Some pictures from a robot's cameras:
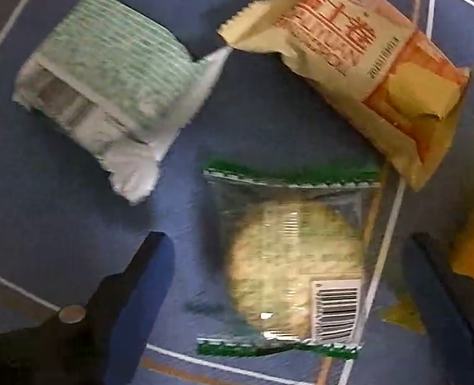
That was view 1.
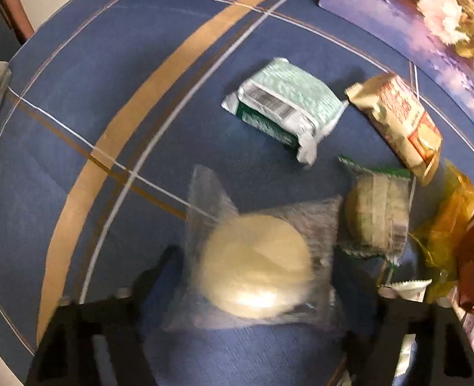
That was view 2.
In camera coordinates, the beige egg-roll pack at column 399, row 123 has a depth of 13 centimeters.
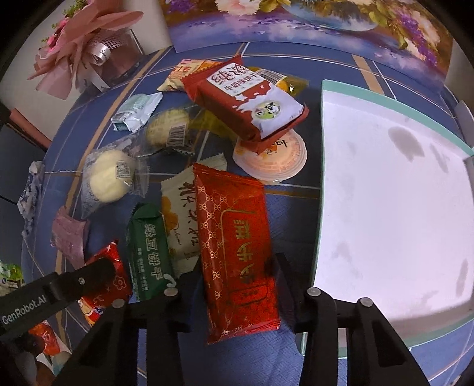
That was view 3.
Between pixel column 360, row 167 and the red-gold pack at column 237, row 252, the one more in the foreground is the red-gold pack at column 237, row 252.
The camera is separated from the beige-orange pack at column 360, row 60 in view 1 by 13 centimeters.
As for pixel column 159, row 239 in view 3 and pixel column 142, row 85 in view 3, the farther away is pixel column 142, row 85 in view 3.
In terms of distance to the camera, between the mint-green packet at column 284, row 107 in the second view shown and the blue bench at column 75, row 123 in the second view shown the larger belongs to the blue bench.
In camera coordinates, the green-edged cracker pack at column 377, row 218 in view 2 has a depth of 12 centimeters.
